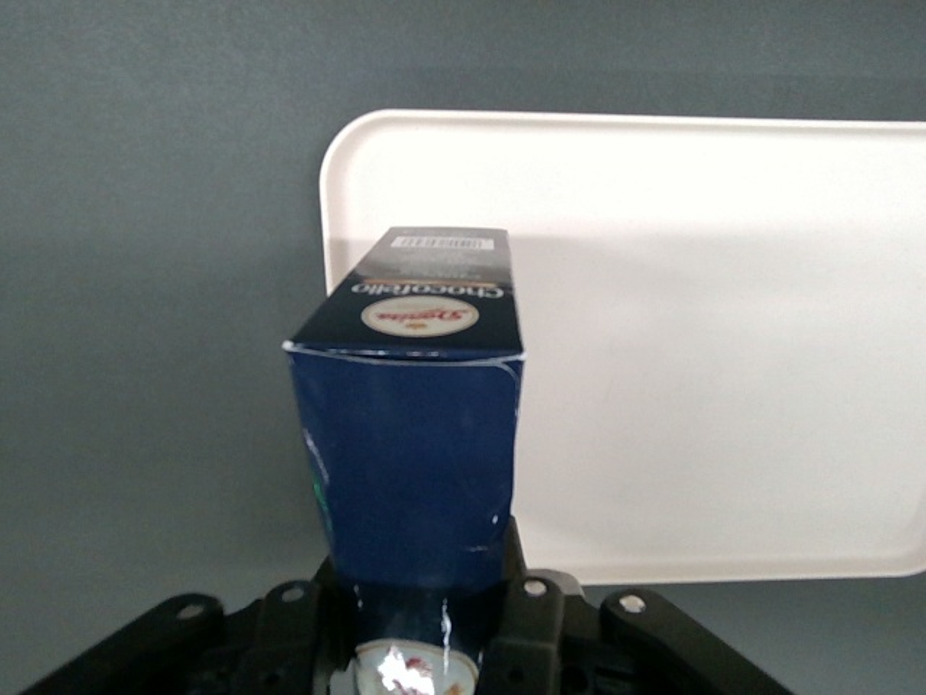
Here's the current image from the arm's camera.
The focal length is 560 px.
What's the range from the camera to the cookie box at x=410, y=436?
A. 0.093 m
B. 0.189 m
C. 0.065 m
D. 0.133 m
A

